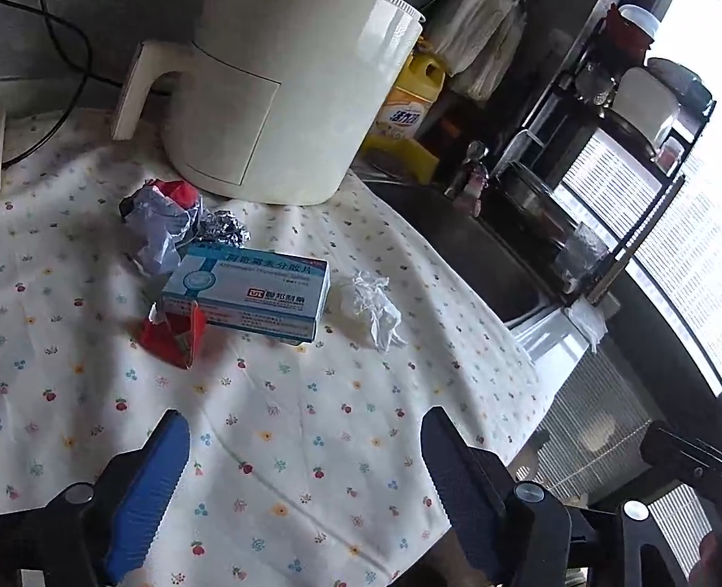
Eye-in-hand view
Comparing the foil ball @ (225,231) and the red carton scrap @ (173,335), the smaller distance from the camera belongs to the red carton scrap.
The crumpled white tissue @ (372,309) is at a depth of 32.8 centimeters.
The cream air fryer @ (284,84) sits 30.6 centimeters from the camera.
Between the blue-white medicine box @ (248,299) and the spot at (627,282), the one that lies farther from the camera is the spot at (627,282).
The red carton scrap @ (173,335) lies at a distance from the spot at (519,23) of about 86.1 centimeters.
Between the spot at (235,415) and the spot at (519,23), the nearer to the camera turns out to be the spot at (235,415).
